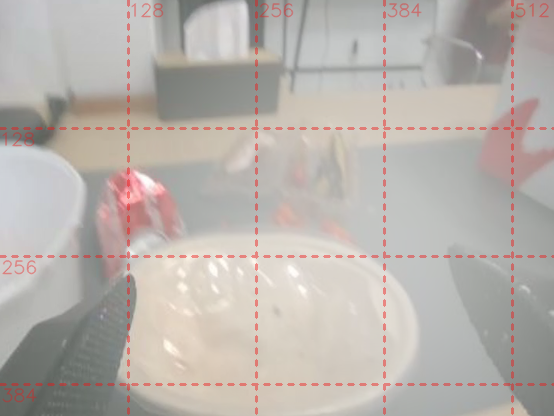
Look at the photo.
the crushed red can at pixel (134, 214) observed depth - 387 mm
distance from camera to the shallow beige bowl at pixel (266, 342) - 285 mm
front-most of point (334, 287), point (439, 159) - point (334, 287)
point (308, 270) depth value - 294 mm
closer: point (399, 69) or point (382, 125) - point (382, 125)
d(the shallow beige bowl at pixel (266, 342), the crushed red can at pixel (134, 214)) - 189 mm
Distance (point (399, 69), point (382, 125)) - 2555 mm
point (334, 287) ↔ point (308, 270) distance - 22 mm
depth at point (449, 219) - 488 mm
